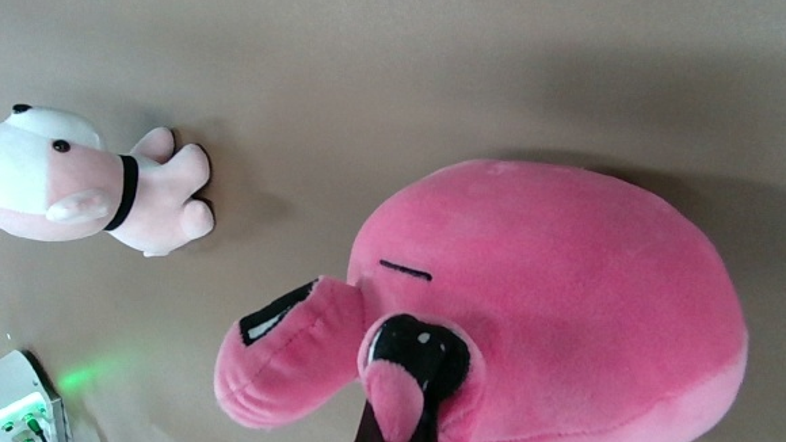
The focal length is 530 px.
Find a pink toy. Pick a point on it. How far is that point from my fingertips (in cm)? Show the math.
Where the fingertips would meet: pixel (402, 423), depth ~ 16.4 cm
Pink toy: pixel (588, 304), depth ~ 19.9 cm
Ahead = object depth - fingertip depth = 19.9 - 16.4 = 3.5 cm
Right of the fingertips ~ 6.8 cm
Down from the fingertips ~ -3.3 cm
Distance = sqrt(ahead**2 + right**2 + down**2) = sqrt(3.5**2 + 6.8**2 + (-3.3)**2) = 8.3 cm
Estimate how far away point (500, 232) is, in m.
0.21
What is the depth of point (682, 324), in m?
0.20
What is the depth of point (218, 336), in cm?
59.7
